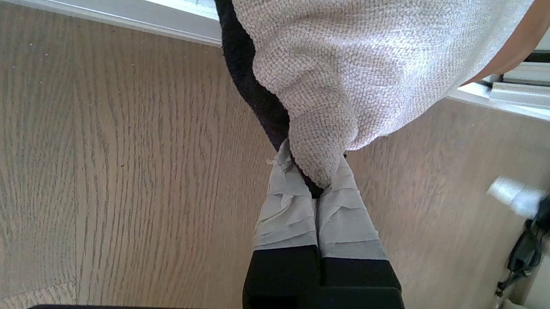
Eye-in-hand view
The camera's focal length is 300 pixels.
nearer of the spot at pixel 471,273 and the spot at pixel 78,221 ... the spot at pixel 78,221
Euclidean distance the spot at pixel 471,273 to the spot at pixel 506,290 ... 56cm
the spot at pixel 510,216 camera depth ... 120cm
